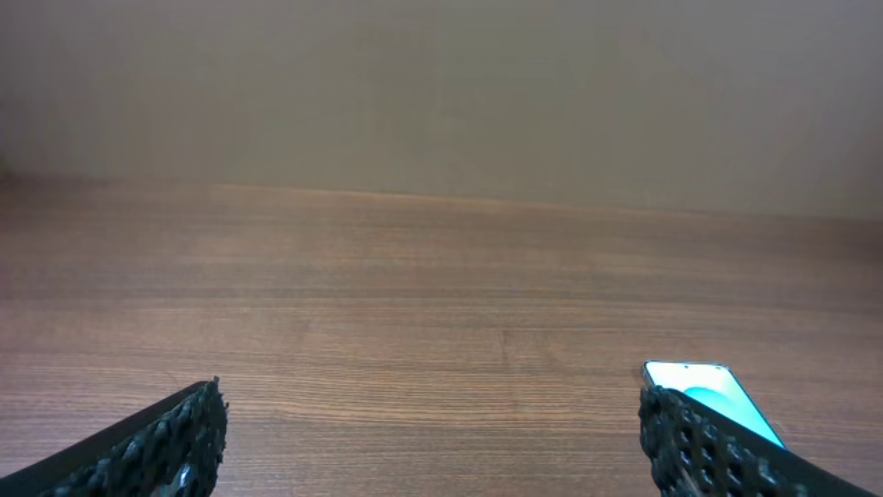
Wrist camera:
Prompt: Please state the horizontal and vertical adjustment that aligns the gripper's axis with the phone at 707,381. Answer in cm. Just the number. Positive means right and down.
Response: (20.3, 16.8)

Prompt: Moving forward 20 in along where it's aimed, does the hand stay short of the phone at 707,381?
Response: Nope.

